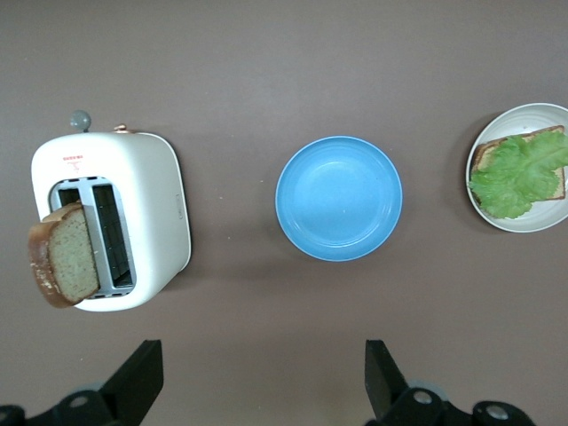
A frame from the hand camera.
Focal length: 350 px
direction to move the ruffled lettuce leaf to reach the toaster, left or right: left
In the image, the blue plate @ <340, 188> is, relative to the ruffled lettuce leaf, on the left.
